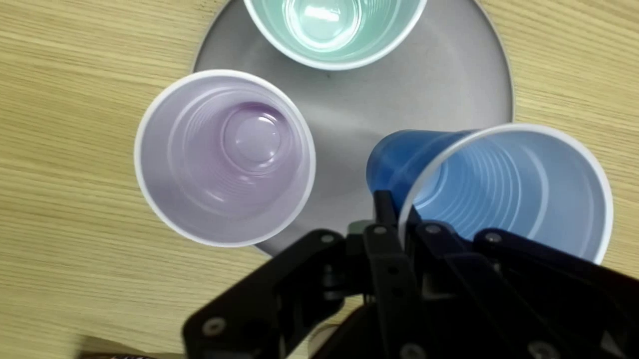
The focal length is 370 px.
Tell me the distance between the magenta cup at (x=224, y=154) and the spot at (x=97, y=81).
Roughly 11.5 centimetres

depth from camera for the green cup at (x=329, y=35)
Roughly 29.2 centimetres

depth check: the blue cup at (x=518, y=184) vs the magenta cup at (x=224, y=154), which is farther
The magenta cup

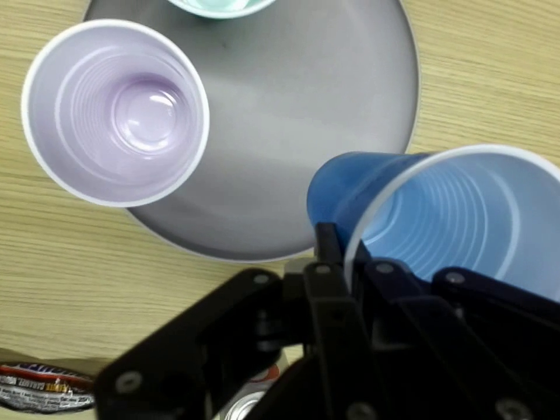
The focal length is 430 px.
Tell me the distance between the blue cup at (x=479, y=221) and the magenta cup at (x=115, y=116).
Roughly 25.8 centimetres

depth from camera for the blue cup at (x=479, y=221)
Roughly 19.7 centimetres

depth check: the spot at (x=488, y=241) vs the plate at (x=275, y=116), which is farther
The plate at (x=275, y=116)

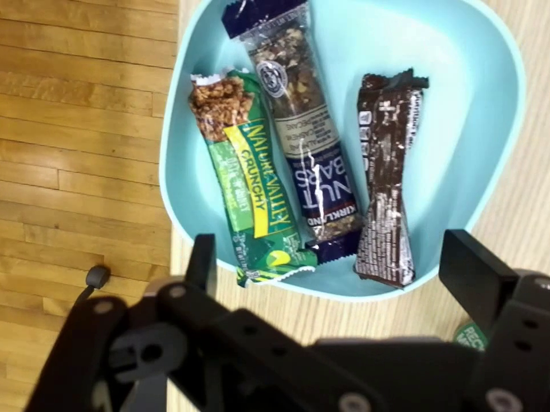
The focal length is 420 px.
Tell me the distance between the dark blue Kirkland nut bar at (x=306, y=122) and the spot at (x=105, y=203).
Roughly 106.7 centimetres

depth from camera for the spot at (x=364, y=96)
Roughly 23.9 centimetres

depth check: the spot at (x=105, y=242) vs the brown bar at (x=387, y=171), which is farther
The spot at (x=105, y=242)

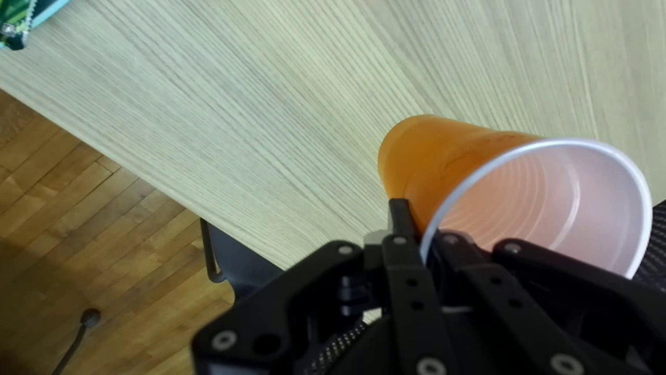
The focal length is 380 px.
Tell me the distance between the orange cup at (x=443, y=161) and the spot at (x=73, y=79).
Roughly 29.9 centimetres

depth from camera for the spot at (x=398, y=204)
Roughly 15.9 centimetres

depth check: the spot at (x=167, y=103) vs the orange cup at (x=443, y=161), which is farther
The spot at (x=167, y=103)

